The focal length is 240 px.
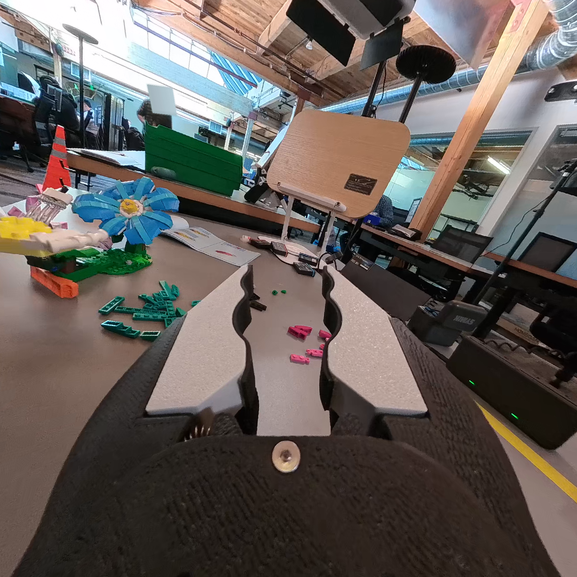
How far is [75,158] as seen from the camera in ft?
1.92

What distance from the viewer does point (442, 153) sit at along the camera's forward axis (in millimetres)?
4626

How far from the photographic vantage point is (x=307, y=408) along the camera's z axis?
214 millimetres

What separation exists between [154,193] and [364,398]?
1.261 ft

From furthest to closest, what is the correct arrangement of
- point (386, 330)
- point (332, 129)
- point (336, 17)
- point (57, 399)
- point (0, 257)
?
point (336, 17) → point (332, 129) → point (0, 257) → point (57, 399) → point (386, 330)

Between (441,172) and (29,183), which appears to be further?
(29,183)

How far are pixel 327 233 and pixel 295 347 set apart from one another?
432 mm

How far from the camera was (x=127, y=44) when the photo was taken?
15.758ft

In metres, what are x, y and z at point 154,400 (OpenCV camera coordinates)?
(-0.036, 0.030, 0.065)

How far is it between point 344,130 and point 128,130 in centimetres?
407.5

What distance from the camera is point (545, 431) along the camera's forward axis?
263 millimetres

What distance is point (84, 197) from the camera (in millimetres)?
302

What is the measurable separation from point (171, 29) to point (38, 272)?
24.124ft

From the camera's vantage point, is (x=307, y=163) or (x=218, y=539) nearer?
(x=218, y=539)

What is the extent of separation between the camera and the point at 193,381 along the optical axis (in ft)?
0.23

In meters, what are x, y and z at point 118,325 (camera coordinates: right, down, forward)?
(-0.156, 0.034, 0.222)

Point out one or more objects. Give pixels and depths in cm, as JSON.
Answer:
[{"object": "wooden book stand", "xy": [337, 162], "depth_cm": 61.3}, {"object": "built blue flower", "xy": [128, 209], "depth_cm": 32.4}, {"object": "open booklet", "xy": [212, 243], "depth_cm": 54.5}]

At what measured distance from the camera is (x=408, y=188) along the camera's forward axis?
14.568ft
